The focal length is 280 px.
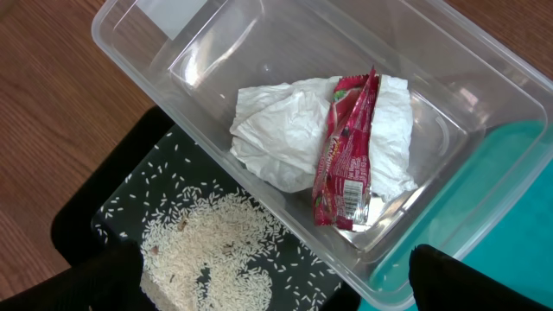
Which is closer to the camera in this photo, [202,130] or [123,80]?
[202,130]

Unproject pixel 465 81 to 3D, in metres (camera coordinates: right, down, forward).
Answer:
(0.157, -0.062, 0.232)

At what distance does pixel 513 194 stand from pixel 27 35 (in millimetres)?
525

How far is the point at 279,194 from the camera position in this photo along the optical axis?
0.25 meters

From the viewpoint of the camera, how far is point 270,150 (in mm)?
232

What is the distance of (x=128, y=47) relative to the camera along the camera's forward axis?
25.0cm

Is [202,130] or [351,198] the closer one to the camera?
[202,130]

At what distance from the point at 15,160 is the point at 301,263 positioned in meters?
0.36

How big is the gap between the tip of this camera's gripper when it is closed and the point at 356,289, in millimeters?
116

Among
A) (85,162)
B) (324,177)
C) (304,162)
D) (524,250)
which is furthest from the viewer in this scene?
(85,162)

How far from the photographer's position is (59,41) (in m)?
0.34

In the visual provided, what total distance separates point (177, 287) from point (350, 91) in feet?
0.87

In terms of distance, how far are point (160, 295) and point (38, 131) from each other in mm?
246

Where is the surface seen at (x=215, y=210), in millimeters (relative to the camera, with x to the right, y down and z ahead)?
(-66, 58, 301)

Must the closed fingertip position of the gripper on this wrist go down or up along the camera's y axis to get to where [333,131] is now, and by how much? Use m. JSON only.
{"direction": "up", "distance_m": 0.054}

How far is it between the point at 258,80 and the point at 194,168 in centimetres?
11.8

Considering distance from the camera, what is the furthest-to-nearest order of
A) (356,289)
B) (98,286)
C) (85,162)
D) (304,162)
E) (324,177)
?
(85,162)
(304,162)
(324,177)
(356,289)
(98,286)

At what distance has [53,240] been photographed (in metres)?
0.28

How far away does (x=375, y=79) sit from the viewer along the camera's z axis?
9.01 inches

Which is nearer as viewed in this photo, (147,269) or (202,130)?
(202,130)

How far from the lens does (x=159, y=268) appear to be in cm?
30.2

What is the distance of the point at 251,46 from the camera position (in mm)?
310

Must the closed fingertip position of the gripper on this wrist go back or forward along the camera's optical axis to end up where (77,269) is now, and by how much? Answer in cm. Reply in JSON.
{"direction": "back", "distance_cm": 2.6}

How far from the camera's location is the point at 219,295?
0.29m

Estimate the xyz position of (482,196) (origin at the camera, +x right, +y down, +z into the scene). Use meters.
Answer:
(0.195, 0.038, 0.264)

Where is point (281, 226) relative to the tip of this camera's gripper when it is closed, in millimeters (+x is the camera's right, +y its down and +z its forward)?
(5, 39, 196)

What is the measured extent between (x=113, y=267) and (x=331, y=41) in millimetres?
289
